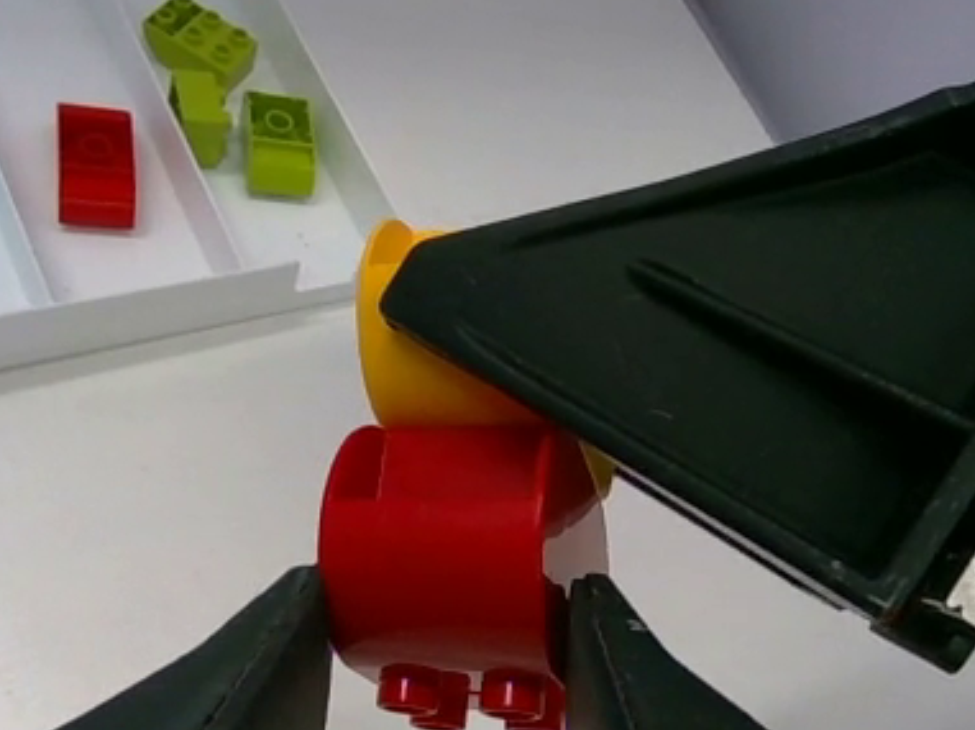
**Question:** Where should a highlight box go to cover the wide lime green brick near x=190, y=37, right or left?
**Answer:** left

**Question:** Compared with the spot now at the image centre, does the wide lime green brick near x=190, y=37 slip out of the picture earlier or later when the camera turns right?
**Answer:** earlier

